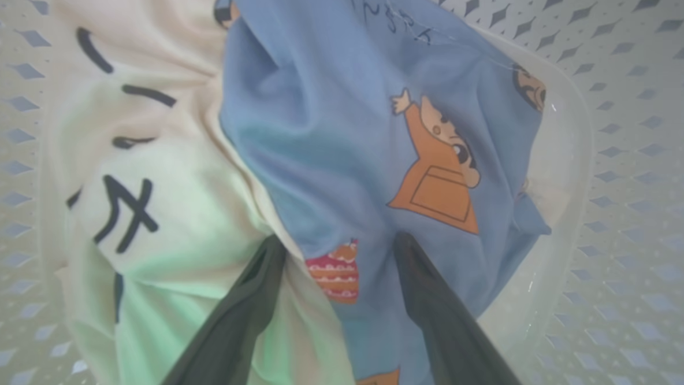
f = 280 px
**Give me the range from the camera to the surface at x=474, y=292. Round it.**
10 cm

**Not the pixel distance, the real one: how far is the clothes @ x=349, y=133 from the cream garment @ x=151, y=179? Round it.**
6 cm

**Find the distance between the surface at x=340, y=362 and the camera. Round it.**
9 cm

**What depth would a depth sensor at the camera report for the basket @ x=643, y=162? Round it.**
11 cm

